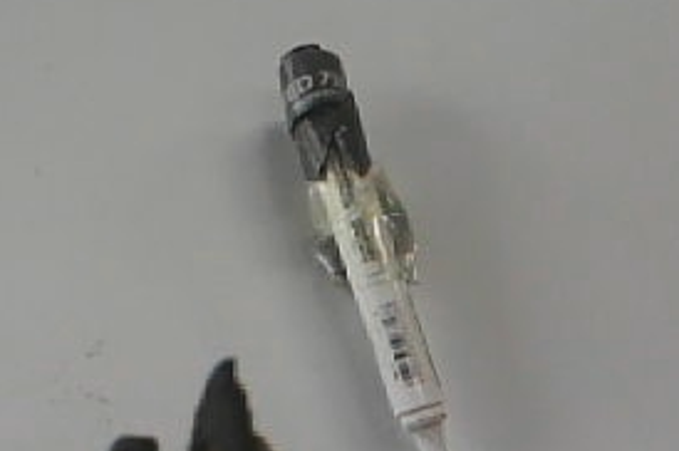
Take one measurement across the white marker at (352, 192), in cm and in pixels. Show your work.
Real size: about 11.6 cm
Opposite edges: (318, 47), (410, 435)
Size in pixels = sqrt((410 - 318)^2 + (435 - 47)^2) = 399 px
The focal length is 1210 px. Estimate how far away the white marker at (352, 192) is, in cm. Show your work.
Depth = focal length * real size / size in pixels = 1210 * 11.6 / 399 = 35.2 cm
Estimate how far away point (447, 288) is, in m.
0.367
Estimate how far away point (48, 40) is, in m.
0.398
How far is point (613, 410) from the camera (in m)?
0.354
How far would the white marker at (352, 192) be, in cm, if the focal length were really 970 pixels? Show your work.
Depth = focal length * real size / size in pixels = 970 * 11.6 / 399 = 28.2 cm
